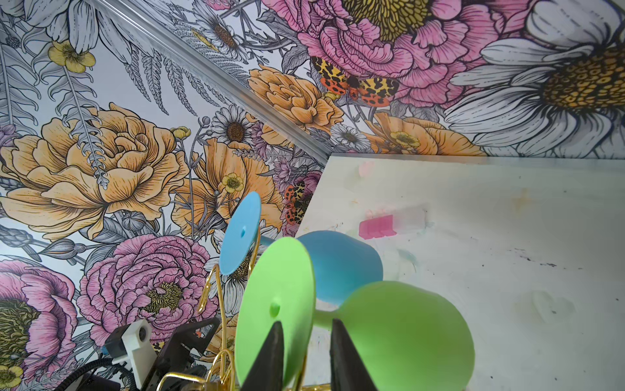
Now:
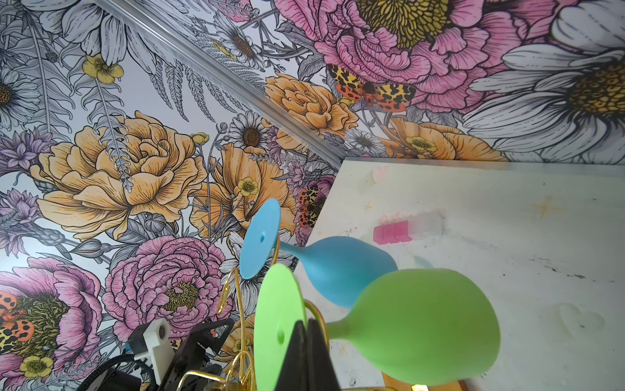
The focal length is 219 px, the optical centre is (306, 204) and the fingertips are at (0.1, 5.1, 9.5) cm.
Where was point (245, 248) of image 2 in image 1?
[225, 243]
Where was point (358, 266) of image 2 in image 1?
[344, 260]
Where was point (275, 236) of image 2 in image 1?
[255, 230]
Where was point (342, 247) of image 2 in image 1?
[328, 242]
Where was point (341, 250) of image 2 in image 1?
[327, 245]
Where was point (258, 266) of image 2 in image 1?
[238, 261]
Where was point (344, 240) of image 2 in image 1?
[330, 234]
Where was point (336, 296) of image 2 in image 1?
[323, 291]
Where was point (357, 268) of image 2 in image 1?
[343, 263]
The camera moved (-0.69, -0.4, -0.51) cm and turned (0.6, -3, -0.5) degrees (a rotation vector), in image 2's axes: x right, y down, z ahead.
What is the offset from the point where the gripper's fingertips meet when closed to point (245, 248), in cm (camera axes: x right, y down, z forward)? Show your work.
Same point in image 1: (225, 243)
Lens distortion: small
With the camera's turn undone = (225, 243) rotated by (-0.6, 3, 0.5) degrees = (237, 244)
Parallax in x = 237 - 245 = -8 px, too small to triangulate
Depth ≈ 22.6 cm
Right of the camera ≈ -6.3 cm
Down from the camera ≈ 4.2 cm
Offset = (right, down, depth) - fingertips = (-6.3, 4.2, 22.6) - (0.1, 5.1, 9.5) = (-6.4, -0.9, 13.1) cm
Between the fingers? no
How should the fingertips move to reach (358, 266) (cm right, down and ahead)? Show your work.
Same point in image 1: (344, 260)
Lens distortion: small
With the camera's turn undone = (344, 260) rotated by (-0.6, 3, 0.5) degrees = (356, 263)
Parallax in y = 263 - 266 = -3 px, too small to triangulate
Depth ≈ 24.4 cm
Right of the camera ≈ 5.8 cm
Down from the camera ≈ 6.4 cm
Offset = (right, down, depth) - fingertips = (5.8, 6.4, 24.4) - (0.1, 5.1, 9.5) = (5.7, 1.3, 14.9) cm
Between the fingers? no
